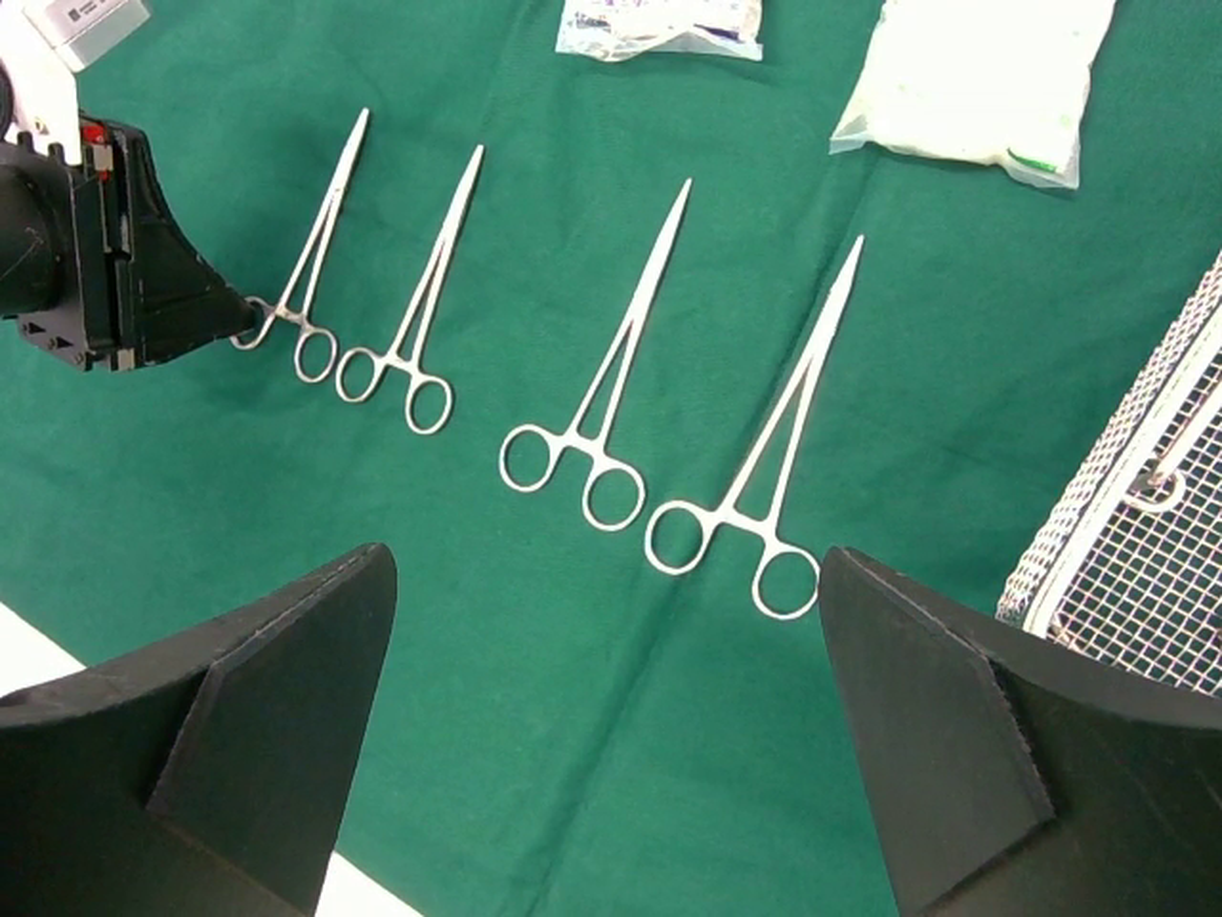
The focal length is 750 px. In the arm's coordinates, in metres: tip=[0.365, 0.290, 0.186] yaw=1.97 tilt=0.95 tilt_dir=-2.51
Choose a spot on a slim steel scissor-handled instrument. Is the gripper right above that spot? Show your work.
Slim steel scissor-handled instrument: at (430, 285)
Going straight down, the gripper lands at: (728, 519)
Offset right in the image ~ -0.145 m
Offset up in the image ~ 0.112 m
Image right, in the arm's axes = (cos(yaw), sin(yaw)) = (cos(1.97), sin(1.97)) = (-0.389, 0.921)
Image up, in the arm's axes = (-sin(yaw), cos(yaw)) = (-0.921, -0.389)
Move = offset right * image right + offset up * image up = -0.145 * (-0.389, 0.921) + 0.112 * (-0.921, -0.389) = (-0.047, -0.177) m
Target = tip + move = (0.365, 0.290) + (-0.047, -0.177) = (0.318, 0.113) m
Length of the move = sqrt((-0.047)**2 + (-0.177)**2) = 0.183 m
Lined up (within 0.02 m)? 0.183 >= 0.02, so no
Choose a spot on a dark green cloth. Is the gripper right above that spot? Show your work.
Dark green cloth: at (604, 740)
Going straight down, the gripper lands at: (728, 519)
Offset right in the image ~ -0.056 m
Offset up in the image ~ -0.098 m
Image right, in the arm's axes = (cos(yaw), sin(yaw)) = (cos(1.97), sin(1.97)) = (-0.389, 0.921)
Image up, in the arm's axes = (-sin(yaw), cos(yaw)) = (-0.921, -0.389)
Move = offset right * image right + offset up * image up = -0.056 * (-0.389, 0.921) + (-0.098) * (-0.921, -0.389) = (0.112, -0.013) m
Target = tip + move = (0.365, 0.290) + (0.112, -0.013) = (0.477, 0.277) m
Length of the move = sqrt(0.112**2 + (-0.013)**2) = 0.113 m
Lined up (within 0.02 m)? 0.113 >= 0.02, so no
